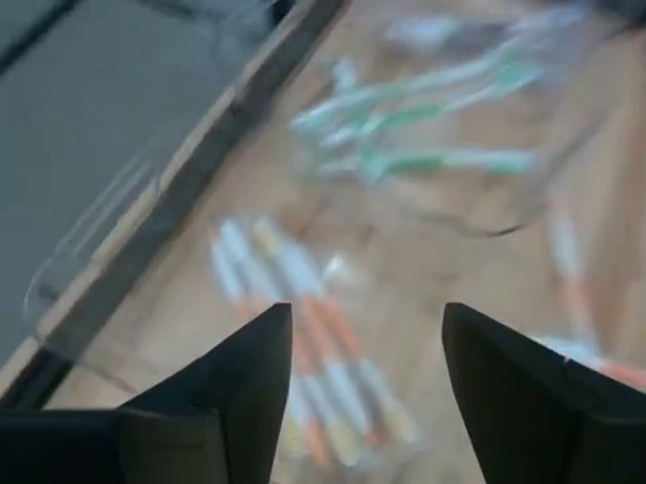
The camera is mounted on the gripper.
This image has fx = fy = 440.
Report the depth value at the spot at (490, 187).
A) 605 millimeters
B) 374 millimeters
B

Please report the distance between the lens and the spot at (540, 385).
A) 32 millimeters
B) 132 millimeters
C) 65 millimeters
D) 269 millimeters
C

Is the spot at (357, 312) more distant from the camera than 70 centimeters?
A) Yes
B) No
B

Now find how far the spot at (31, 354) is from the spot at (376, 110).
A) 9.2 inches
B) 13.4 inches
B

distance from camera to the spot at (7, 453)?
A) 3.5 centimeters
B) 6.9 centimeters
A

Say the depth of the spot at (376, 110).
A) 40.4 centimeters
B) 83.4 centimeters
A

